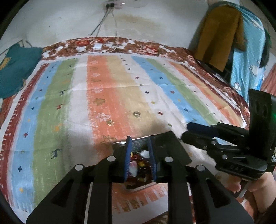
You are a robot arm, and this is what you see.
What's the distance from my viewpoint to the surface at (162, 48), in millimeters? Tell me briefly.
=> Looks like 977 mm.
The surface at (182, 126) is how far from the camera, in millimeters? Tell me briefly.
=> 337 mm from the camera.
what is distance of the jewelry box at (138, 165) to the camera
Give it in millimeters. Tell me briefly.
=> Estimated at 218 mm.
